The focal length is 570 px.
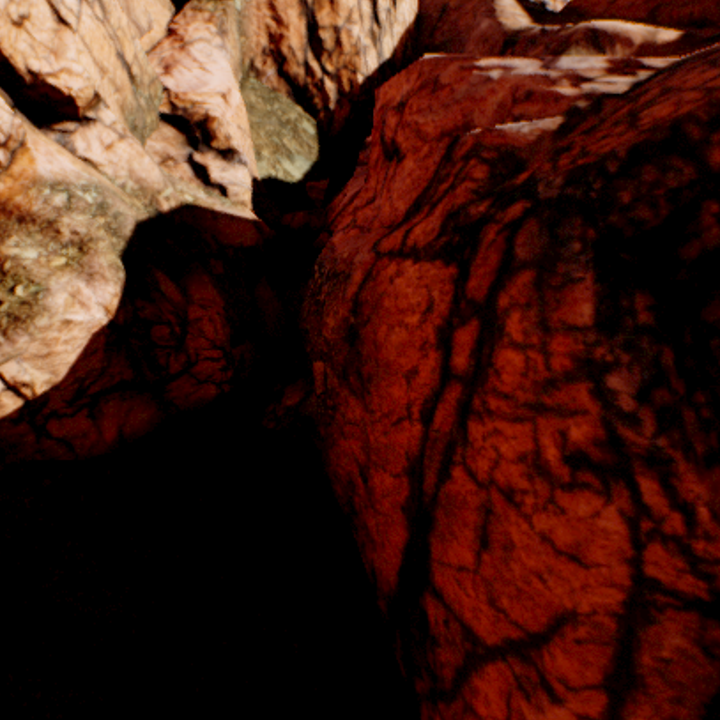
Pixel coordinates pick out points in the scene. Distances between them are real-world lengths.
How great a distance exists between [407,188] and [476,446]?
254 inches

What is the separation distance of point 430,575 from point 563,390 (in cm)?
426

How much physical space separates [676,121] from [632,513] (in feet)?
16.7

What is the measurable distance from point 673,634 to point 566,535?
150cm

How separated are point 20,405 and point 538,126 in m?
11.6

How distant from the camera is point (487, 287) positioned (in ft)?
29.1

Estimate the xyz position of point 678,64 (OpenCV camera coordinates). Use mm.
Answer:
(5227, -4898, 10156)

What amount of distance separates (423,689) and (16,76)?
16.0 m

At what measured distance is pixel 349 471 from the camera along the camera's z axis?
12.9m

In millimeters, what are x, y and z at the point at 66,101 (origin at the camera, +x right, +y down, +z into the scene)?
(-7558, -6601, 14021)

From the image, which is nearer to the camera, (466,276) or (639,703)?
(639,703)

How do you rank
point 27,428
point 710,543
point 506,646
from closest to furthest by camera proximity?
point 710,543 < point 506,646 < point 27,428

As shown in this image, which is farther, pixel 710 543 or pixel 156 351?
pixel 156 351

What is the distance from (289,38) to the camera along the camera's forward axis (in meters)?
25.8

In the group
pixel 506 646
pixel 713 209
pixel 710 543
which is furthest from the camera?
pixel 506 646

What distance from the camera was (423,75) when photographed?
12936 mm

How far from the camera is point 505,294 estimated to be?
8377mm

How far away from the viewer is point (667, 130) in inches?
313

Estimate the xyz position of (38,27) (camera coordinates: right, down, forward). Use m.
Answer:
(-7.87, -8.08, 13.31)

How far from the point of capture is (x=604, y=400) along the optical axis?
7.27 meters

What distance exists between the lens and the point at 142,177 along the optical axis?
1578 cm

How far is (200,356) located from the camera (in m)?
14.0

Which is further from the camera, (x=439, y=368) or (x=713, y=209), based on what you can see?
(x=439, y=368)
